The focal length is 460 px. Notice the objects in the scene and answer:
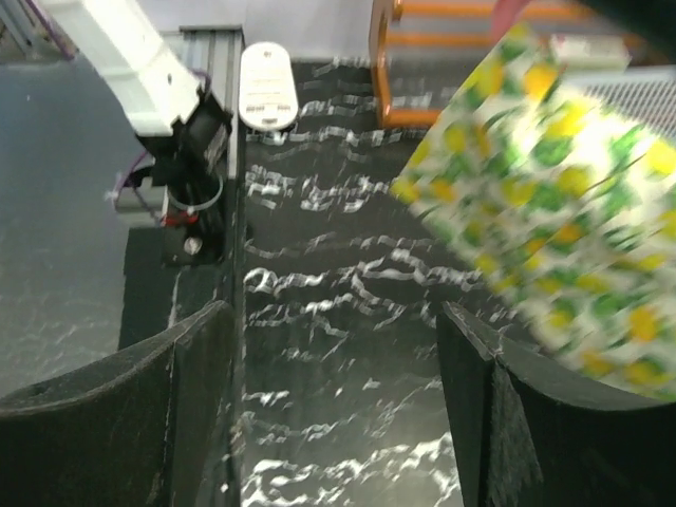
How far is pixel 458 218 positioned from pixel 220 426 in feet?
1.002

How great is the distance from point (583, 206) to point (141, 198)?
504mm

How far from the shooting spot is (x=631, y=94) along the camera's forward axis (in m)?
0.590

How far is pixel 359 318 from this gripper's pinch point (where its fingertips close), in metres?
0.367

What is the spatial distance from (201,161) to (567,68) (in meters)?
0.556

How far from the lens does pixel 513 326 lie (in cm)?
51.2

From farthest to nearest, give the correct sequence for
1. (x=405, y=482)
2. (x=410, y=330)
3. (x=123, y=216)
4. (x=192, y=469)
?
(x=123, y=216)
(x=410, y=330)
(x=405, y=482)
(x=192, y=469)

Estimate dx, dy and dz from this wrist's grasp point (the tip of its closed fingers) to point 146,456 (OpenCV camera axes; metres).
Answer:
(-0.034, 0.019, -0.063)

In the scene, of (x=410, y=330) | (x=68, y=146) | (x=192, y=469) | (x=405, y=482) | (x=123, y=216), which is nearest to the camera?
(x=192, y=469)

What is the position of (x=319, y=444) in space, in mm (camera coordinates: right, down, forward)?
(-18, 187, 446)

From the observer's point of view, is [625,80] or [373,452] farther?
[625,80]

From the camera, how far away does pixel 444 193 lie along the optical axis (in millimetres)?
357

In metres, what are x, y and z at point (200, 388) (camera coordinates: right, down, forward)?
(-0.035, 0.034, 0.116)

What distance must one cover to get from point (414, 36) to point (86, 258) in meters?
0.565

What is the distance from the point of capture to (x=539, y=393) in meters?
0.071

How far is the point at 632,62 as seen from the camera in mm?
718

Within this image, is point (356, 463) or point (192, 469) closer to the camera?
point (192, 469)

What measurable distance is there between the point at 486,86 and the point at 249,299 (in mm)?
345

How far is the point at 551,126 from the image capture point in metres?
0.252

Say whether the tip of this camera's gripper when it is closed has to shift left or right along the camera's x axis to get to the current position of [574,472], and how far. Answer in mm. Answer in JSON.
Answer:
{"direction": "right", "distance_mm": 33}

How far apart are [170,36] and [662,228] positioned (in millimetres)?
734

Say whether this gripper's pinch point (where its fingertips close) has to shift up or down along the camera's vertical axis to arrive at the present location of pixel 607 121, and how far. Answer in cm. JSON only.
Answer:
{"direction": "up", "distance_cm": 9.1}

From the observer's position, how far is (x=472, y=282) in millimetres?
537

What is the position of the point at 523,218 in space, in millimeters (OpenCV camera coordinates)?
(120, -23, 291)

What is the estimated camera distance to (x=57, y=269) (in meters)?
0.528

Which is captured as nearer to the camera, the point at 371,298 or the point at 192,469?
the point at 192,469

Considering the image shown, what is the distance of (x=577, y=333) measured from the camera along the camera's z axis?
0.322 metres
